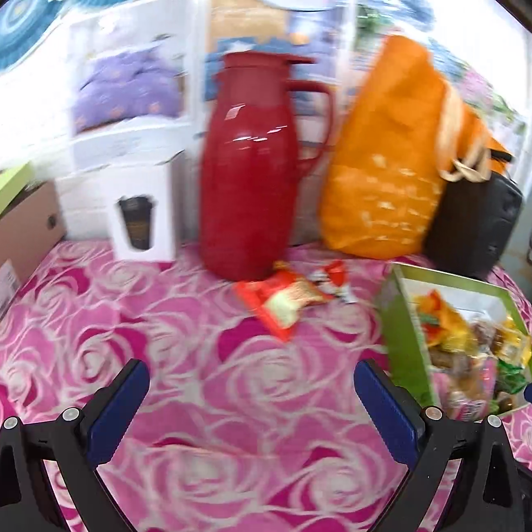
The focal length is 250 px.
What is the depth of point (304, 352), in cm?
26.1
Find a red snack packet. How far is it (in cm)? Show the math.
Position in the image: (276, 300)
Edge pixels: (257, 316), (300, 274)
Size in the image = sqrt((300 - 257)^2 + (316 - 274)^2) = 60 px
Actual size ≈ 6.8 cm
Distance from the camera = focal length * actual size / size in the image = 250 * 6.8 / 60 = 28.3 cm
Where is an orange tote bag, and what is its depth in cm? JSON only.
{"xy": [410, 135], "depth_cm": 24.4}
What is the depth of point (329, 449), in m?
0.19
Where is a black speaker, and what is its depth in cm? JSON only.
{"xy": [454, 252], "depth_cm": 32.5}
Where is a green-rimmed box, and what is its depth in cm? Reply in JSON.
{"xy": [394, 318], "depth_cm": 26.2}
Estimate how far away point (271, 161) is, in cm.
25.6
